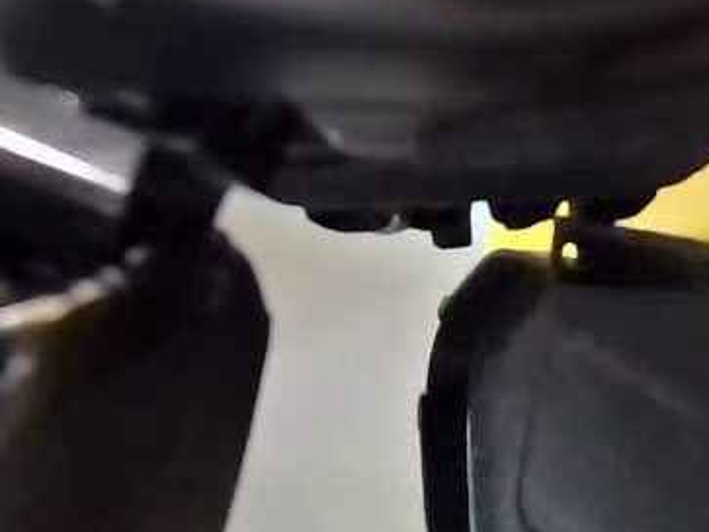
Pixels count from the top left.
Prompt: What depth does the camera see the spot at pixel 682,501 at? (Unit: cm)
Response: About 7.0 cm from the camera.

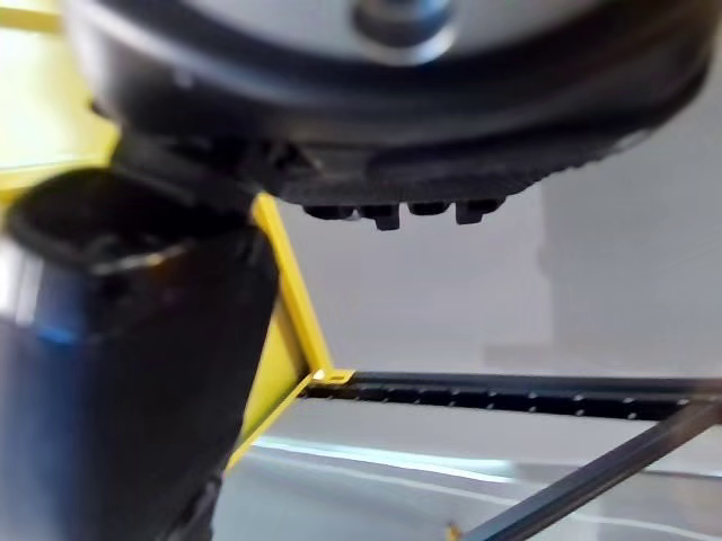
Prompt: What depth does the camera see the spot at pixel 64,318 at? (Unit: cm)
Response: About 4.1 cm from the camera.

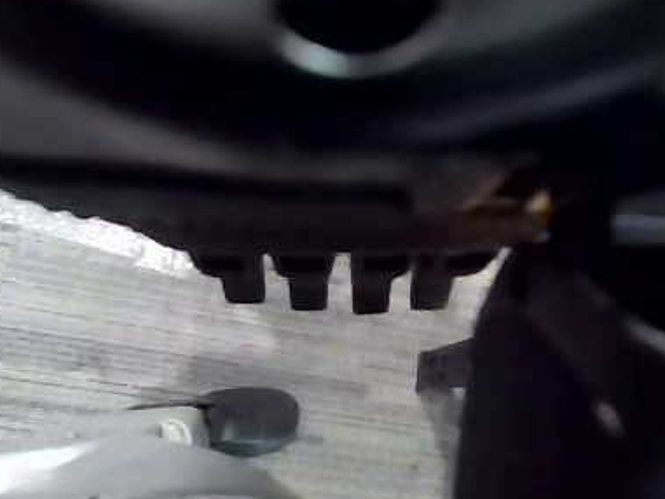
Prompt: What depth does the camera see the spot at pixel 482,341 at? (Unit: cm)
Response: About 6.8 cm from the camera.

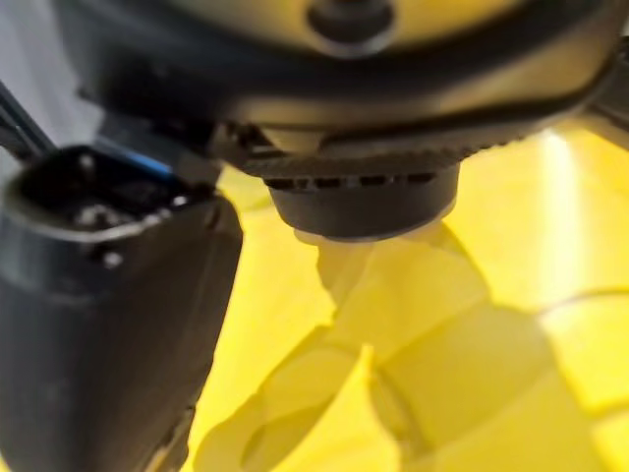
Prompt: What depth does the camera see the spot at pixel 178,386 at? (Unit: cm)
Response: About 7.2 cm from the camera.

